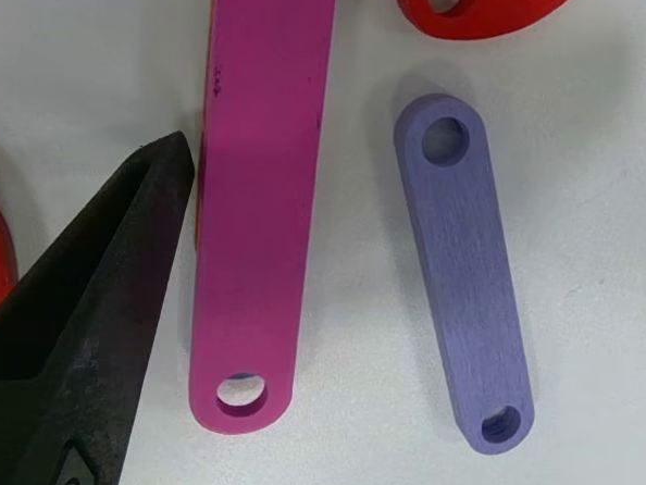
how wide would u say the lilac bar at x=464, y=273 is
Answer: 1.9 centimeters
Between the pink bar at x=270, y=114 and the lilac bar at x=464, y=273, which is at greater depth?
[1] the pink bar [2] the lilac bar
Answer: 2
